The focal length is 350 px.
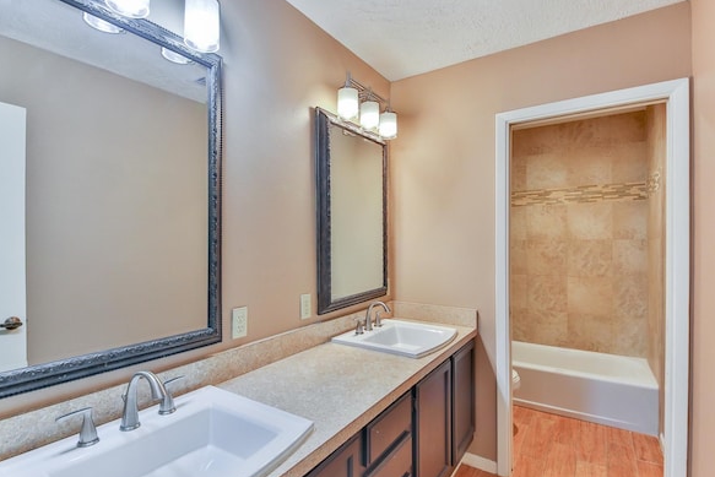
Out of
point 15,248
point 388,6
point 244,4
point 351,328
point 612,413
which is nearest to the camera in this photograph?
point 15,248

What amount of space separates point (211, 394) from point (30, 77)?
1029 mm

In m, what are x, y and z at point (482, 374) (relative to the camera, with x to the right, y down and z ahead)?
(0.75, 0.82, 2.16)

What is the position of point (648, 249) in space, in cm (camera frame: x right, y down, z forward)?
(243, 9, 306)

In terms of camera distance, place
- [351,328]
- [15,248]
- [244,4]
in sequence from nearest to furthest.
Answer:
[15,248]
[244,4]
[351,328]

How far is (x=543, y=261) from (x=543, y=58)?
2108 millimetres

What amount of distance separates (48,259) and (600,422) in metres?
3.34

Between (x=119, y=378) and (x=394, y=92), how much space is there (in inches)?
89.1

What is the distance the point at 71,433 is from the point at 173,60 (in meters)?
1.19

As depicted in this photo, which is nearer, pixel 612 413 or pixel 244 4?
pixel 244 4

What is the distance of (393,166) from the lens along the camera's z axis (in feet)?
8.15

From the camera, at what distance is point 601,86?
73.5 inches

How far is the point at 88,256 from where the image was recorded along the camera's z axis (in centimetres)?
98

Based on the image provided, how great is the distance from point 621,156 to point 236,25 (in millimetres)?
3314

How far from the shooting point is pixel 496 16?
1784 mm

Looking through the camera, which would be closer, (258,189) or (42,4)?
(42,4)

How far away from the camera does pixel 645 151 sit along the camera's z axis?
3.11 m

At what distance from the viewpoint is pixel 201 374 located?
1.23 meters

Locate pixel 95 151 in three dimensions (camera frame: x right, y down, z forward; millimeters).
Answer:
(-759, -251, 999)

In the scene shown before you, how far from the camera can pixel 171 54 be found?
1214 millimetres

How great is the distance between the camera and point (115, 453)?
863mm

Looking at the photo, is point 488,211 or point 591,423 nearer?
point 488,211

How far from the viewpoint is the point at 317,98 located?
1829mm
